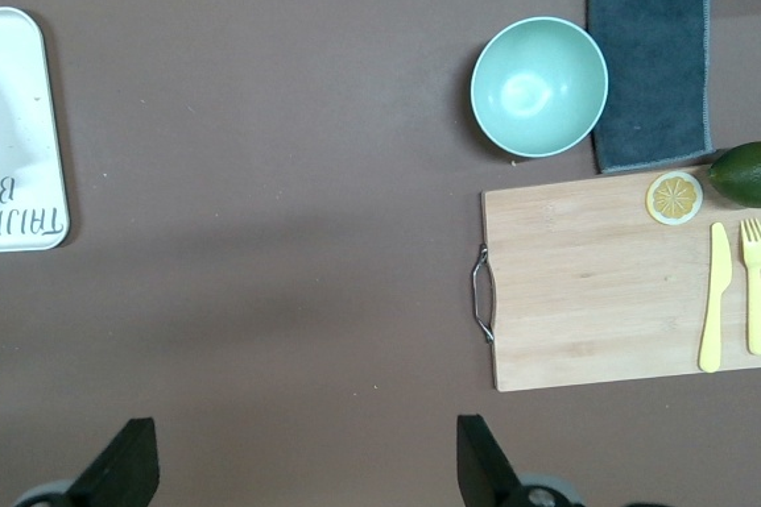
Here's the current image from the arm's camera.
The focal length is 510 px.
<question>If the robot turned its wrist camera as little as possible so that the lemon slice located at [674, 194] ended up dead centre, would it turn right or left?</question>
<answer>Right.</answer>
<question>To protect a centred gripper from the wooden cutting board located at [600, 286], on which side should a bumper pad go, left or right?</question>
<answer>Right.</answer>
